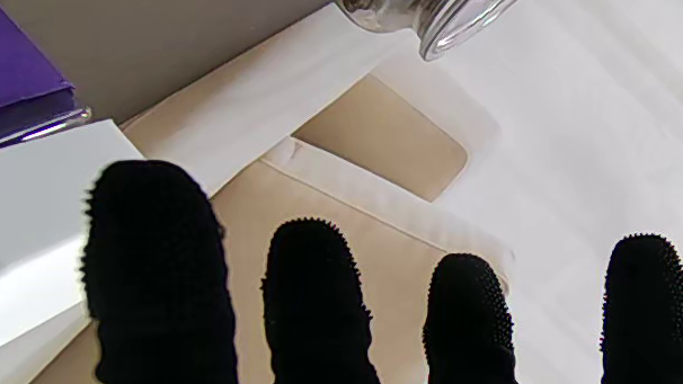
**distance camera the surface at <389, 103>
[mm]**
541 millimetres

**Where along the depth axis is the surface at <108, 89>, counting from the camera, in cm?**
44.0 centimetres

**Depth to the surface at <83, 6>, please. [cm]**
35.3 centimetres

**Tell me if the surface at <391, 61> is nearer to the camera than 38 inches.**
yes

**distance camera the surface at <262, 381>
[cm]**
40.2 centimetres

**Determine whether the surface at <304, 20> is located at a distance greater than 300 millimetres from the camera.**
yes

